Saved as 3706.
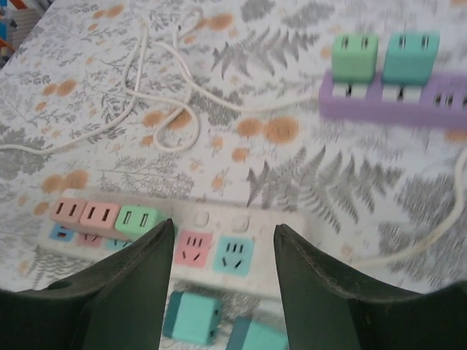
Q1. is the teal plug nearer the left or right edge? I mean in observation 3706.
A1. right

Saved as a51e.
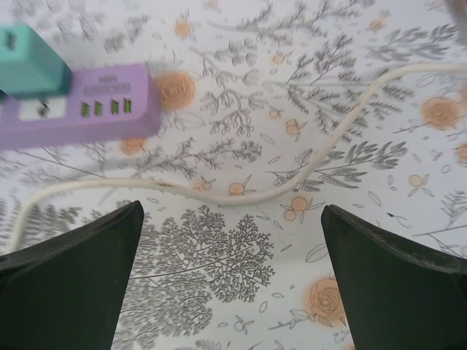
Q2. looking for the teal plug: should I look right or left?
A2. left

